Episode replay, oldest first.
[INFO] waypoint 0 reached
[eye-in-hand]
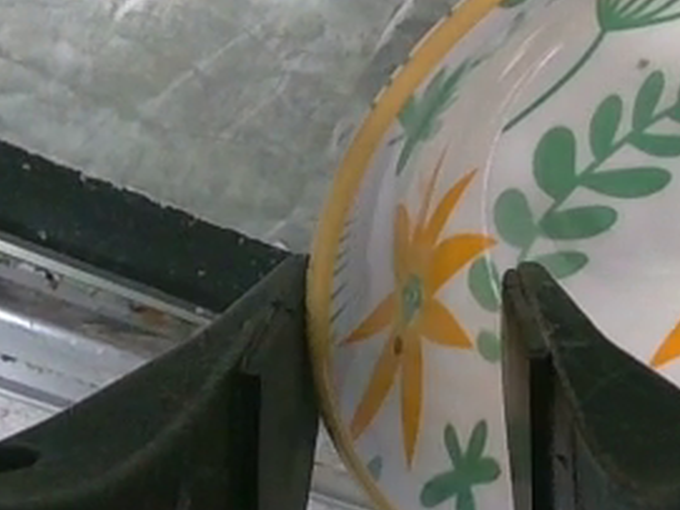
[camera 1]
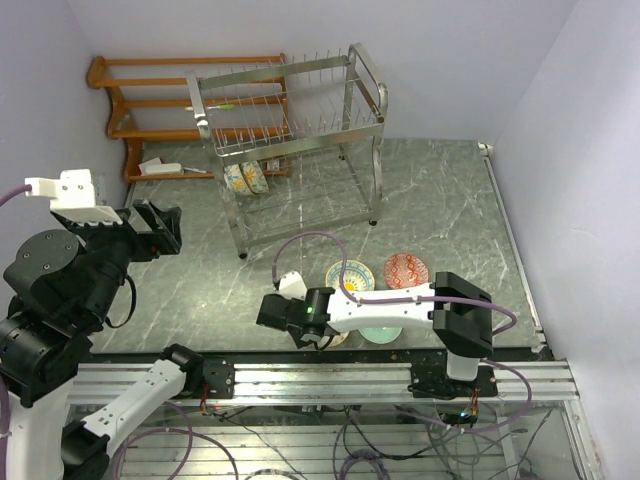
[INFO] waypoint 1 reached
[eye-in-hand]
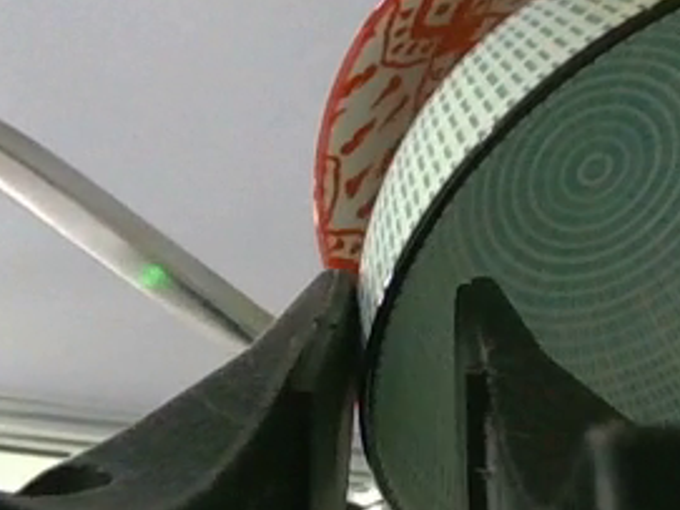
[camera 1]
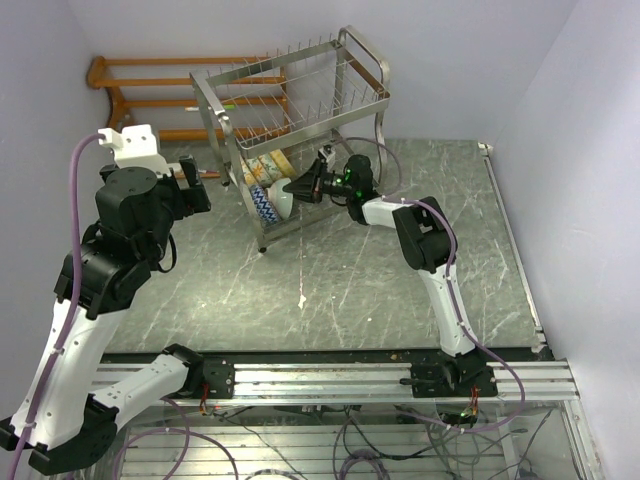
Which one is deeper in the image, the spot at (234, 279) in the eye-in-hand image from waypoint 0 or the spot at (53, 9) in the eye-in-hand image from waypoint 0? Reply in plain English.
The spot at (234, 279) in the eye-in-hand image from waypoint 0 is the more distant one.
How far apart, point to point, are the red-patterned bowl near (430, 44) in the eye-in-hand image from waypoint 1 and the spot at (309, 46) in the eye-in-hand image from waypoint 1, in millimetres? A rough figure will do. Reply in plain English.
About 511 millimetres apart.
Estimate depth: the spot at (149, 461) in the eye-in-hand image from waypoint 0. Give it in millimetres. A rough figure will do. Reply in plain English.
Its depth is about 82 millimetres.
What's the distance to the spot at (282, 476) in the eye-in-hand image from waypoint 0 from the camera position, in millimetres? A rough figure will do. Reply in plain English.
The camera is 128 millimetres from the spot at (282, 476) in the eye-in-hand image from waypoint 0.
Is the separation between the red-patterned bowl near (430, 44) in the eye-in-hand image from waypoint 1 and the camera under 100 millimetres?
No.
